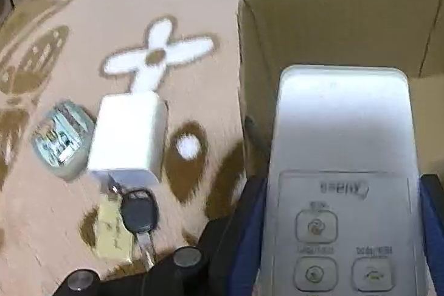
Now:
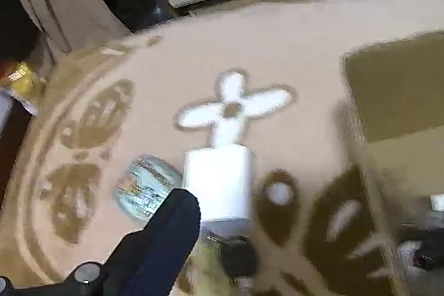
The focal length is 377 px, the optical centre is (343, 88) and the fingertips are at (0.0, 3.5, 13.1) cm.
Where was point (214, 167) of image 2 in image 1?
[123, 112]
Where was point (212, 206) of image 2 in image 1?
[116, 154]
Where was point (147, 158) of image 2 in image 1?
[66, 104]
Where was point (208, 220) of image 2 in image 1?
[110, 169]
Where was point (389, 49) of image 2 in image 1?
out of view
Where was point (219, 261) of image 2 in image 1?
[121, 214]
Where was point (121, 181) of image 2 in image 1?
[40, 127]
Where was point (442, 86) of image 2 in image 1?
[365, 38]
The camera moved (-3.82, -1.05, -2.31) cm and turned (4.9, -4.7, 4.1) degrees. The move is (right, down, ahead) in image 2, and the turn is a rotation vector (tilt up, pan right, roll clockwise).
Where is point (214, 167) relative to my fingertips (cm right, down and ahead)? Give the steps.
In image 1: (123, 112)
Lens distortion: too large to triangulate
Depth ≈ 27.2 cm
Right of the camera ≈ -9.9 cm
Down from the camera ≈ 6.0 cm
From the fingertips = (right, down, depth) − fingertips = (-9.9, 6.0, 27.2) − (0.0, 3.5, 13.1) = (-9.9, 2.5, 14.1) cm
Between the fingers? no
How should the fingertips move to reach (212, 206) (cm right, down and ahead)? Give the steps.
In image 1: (116, 154)
Lens distortion: too large to triangulate
Depth ≈ 25.0 cm
Right of the camera ≈ -9.5 cm
Down from the camera ≈ 8.4 cm
From the fingertips = (right, down, depth) − fingertips = (-9.5, 8.4, 25.0) − (0.0, 3.5, 13.1) = (-9.5, 4.9, 11.9) cm
Between the fingers? no
